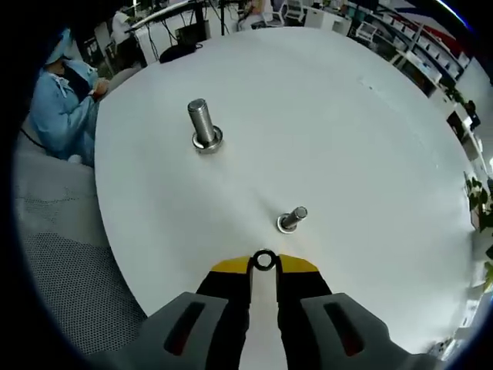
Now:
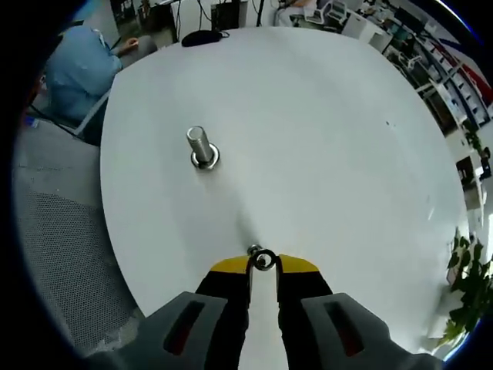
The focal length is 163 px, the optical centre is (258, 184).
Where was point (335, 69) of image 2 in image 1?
[309, 55]
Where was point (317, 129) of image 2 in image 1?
[309, 101]
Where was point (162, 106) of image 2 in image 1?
[154, 111]
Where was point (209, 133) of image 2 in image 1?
hidden
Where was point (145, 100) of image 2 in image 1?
[135, 111]
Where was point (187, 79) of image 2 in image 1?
[174, 85]
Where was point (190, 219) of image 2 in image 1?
[201, 206]
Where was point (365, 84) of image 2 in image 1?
[339, 62]
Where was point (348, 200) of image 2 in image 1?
[359, 156]
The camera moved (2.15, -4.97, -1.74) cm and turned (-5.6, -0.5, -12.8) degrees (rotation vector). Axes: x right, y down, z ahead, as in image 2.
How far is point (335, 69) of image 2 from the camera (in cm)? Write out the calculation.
Same point in image 1: (309, 55)
Lens distortion: too large to triangulate
Depth by eye ≈ 31.1 cm
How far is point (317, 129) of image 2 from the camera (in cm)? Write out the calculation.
Same point in image 1: (309, 101)
Lens distortion: too large to triangulate
Depth by eye ≈ 24.1 cm
